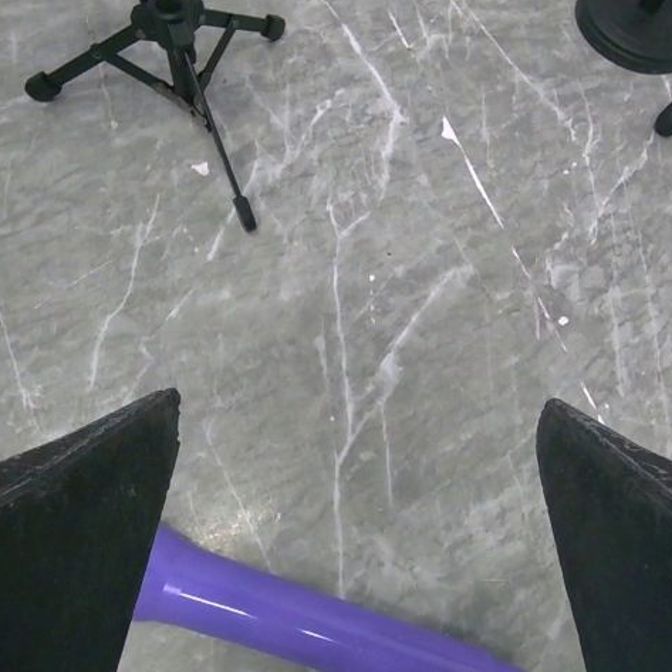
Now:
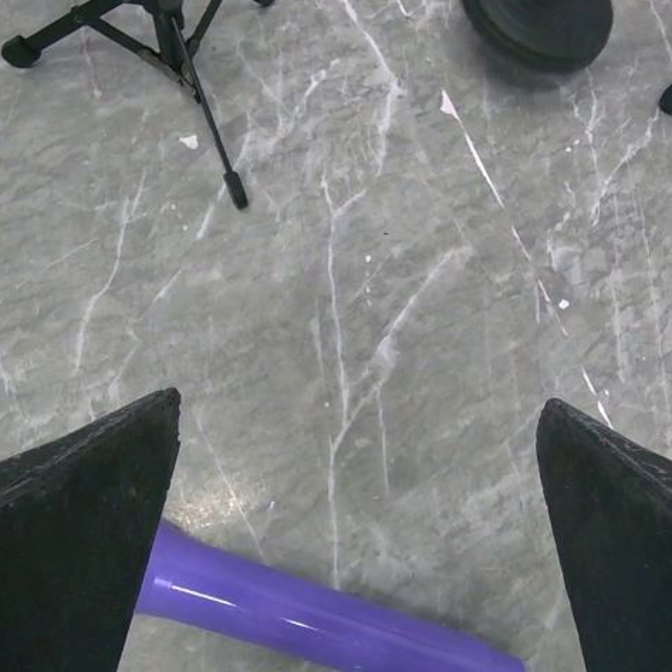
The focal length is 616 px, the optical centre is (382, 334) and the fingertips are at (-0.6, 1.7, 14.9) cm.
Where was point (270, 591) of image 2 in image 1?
[277, 599]
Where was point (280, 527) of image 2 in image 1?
[287, 538]
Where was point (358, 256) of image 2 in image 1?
[362, 276]
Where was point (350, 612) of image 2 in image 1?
[355, 620]
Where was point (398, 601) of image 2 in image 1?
[402, 611]
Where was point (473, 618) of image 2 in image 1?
[477, 629]
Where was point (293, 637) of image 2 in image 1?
[300, 644]
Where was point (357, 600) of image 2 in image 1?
[362, 610]
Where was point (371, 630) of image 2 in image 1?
[376, 638]
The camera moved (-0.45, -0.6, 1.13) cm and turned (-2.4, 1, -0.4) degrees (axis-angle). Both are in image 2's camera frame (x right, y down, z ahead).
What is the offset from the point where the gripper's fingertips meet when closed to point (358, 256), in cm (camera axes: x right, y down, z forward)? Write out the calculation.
Same point in image 1: (362, 276)
Lens distortion: small
Without the rotation = (362, 276) rotated by (2.4, -1, 0.4) degrees = (352, 250)
Shift in x = 352 − 358 = -6 px, too small to triangulate
Estimated depth ≈ 38.1 cm
Right of the camera = (x − centre x) × depth ÷ focal length = (358 − 382) × 38.1 ÷ 616 = -1.5 cm
Down from the camera = (y − centre y) × depth ÷ focal length = (256 − 334) × 38.1 ÷ 616 = -4.8 cm
Offset = (right, down, depth) − fingertips = (-1.5, -4.8, 38.1) − (-0.6, 1.7, 14.9) = (-0.9, -6.5, 23.2) cm
Would the fingertips close on that exact spot? no
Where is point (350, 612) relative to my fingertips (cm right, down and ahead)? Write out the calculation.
Same point in image 1: (355, 620)
Lens distortion: small
Without the rotation = (355, 620) rotated by (2.4, -1, 0.4) degrees = (343, 589)
Shift in y = 589 − 612 = -23 px
Pixels from centre = 589 − 334 = 255 px
Depth = (focal length × move down − pixels from centre × move ahead) ÷ shift = (616 × (-0.6) − 255 × 1.13) ÷ (-23) = (-369.6 − 288.15) ÷ (-23) = -657.75 ÷ (-23) = 28.6 cm
Right of the camera = (x − centre x) × depth ÷ focal length = (350 − 382) × 28.6 ÷ 616 = -1.5 cm
Down from the camera = (y − centre y) × depth ÷ focal length = (612 − 334) × 28.6 ÷ 616 = 12.9 cm
Offset = (right, down, depth) − fingertips = (-1.5, 12.9, 28.6) − (-0.6, 1.7, 14.9) = (-0.9, 11.2, 13.7) cm
Would the fingertips close on that exact spot? no
